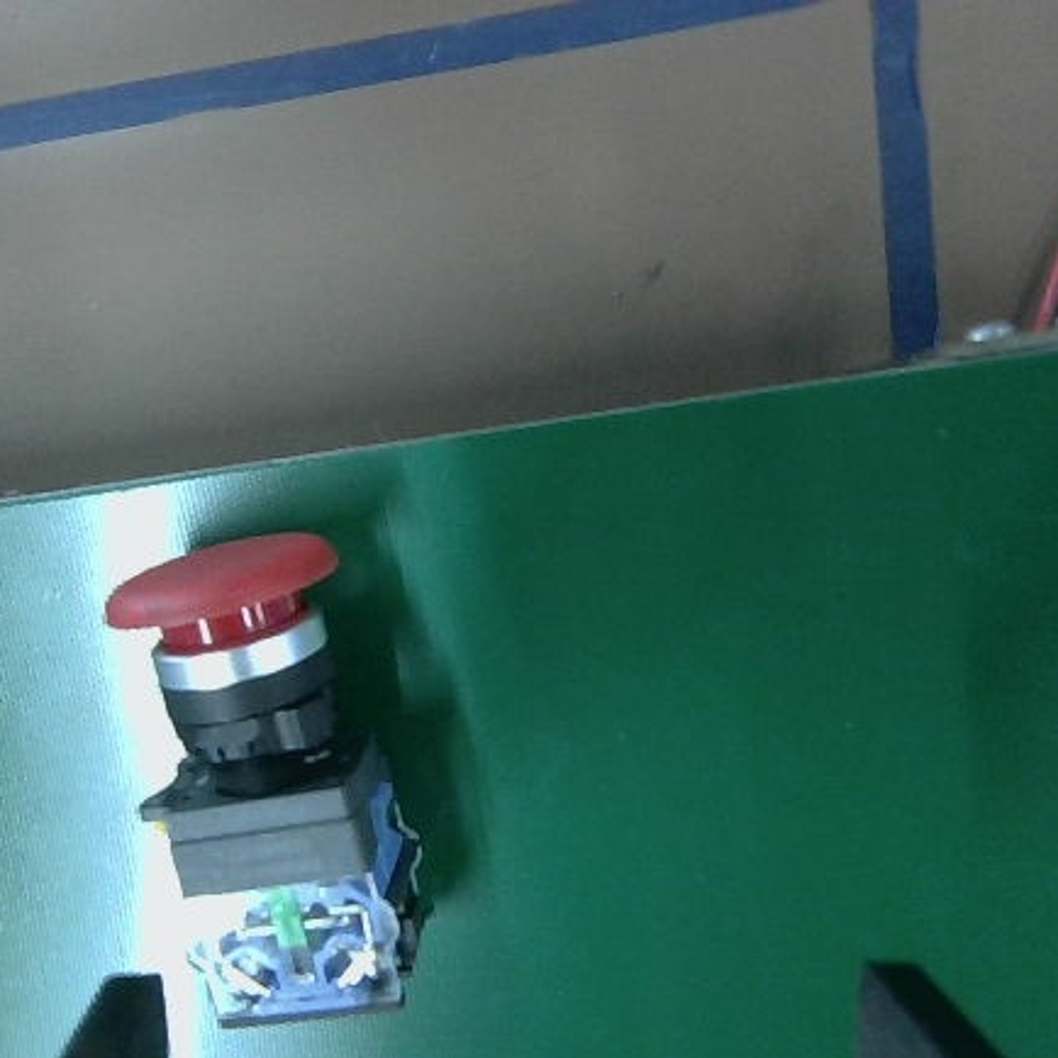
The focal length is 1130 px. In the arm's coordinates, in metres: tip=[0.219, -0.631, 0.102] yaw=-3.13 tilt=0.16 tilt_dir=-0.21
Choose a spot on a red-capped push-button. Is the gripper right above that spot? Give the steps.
Red-capped push-button: pixel (225, 596)
Where the gripper would land: (528, 877)
Offset right in the picture ≈ -0.045 m
Offset up in the picture ≈ 0.056 m
Picture right, in the arm's axes = (cos(yaw), sin(yaw)) = (cos(-3.13), sin(-3.13)) = (-1.000, -0.012)
Picture up, in the arm's axes = (-sin(yaw), cos(yaw)) = (0.012, -1.000)
Move = offset right · picture right + offset up · picture up = -0.045 · (-1.000, -0.012) + 0.056 · (0.012, -1.000) = (0.046, -0.055) m
Goal = tip + move = (0.219, -0.631) + (0.046, -0.055) = (0.265, -0.686) m
Length of the move = √(0.046² + (-0.055)²) = 0.072 m
Lined up (within 0.02 m)? 0.072 ≥ 0.02, so no
